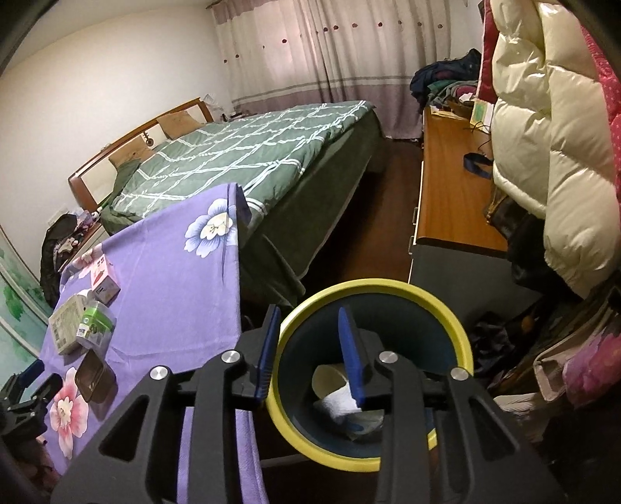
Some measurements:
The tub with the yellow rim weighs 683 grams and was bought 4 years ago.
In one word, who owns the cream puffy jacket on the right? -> Unknown
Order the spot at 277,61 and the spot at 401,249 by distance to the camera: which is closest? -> Should be the spot at 401,249.
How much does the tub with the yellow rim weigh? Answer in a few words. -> 683 grams
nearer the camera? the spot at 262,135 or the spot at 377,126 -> Going with the spot at 262,135.
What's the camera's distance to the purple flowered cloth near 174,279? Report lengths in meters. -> 0.32 m.
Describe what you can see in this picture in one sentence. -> A bedroom with a green bed with white lines, a table under a purple flowered cloth with small boxes on it, a dark tub with a yellow rim, and a wooden-topped cabinet beside hanging puffy jackets.
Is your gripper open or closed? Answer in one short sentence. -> My gripper is open.
